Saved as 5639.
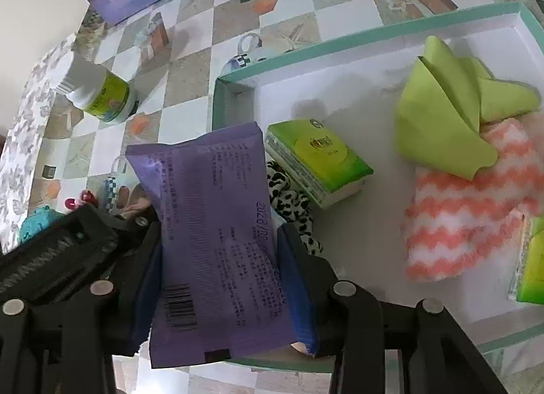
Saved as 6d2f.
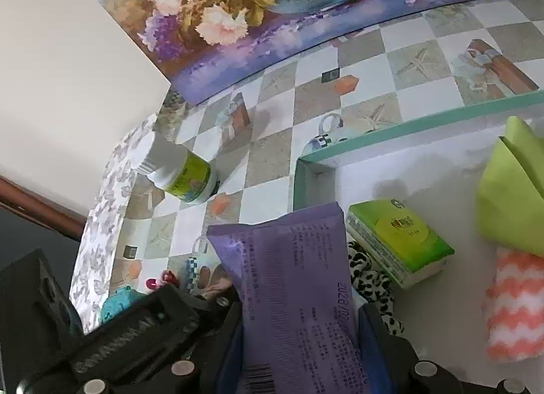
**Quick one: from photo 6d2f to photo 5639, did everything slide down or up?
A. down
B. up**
B

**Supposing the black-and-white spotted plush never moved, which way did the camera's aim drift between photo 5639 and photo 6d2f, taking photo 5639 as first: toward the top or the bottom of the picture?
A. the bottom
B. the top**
B

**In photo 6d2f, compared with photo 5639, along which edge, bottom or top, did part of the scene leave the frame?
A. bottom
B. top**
A

